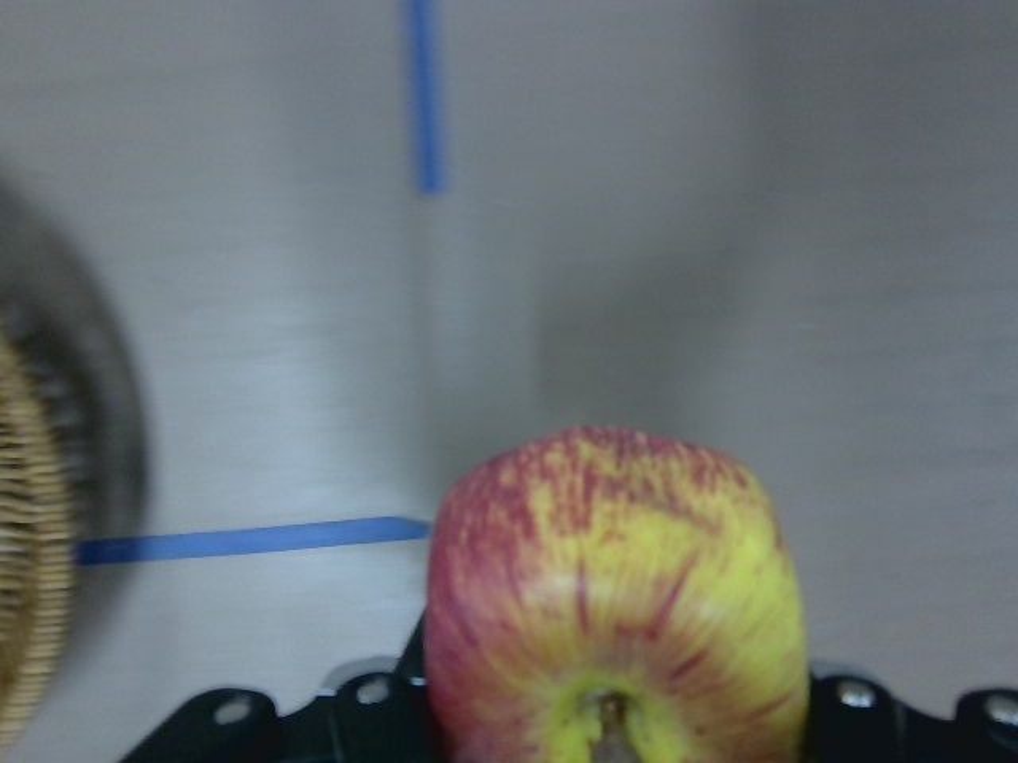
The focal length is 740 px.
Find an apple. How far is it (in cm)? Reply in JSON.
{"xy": [613, 615], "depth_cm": 10.4}
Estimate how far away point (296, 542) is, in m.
0.29
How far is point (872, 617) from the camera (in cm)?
29.6
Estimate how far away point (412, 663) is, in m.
0.12
